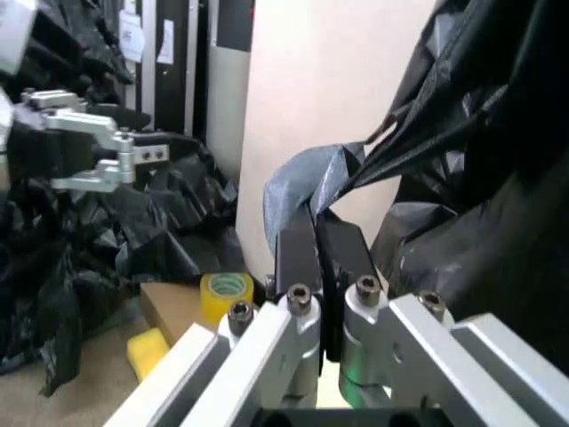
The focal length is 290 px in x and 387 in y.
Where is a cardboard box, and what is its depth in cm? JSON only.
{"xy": [171, 306], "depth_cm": 64.0}
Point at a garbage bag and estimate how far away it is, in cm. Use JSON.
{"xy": [184, 196], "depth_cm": 84.3}
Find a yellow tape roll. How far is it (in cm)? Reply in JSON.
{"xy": [212, 285], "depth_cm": 67.2}
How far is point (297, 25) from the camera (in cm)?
62.0
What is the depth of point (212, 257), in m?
0.728
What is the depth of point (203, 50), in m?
1.113
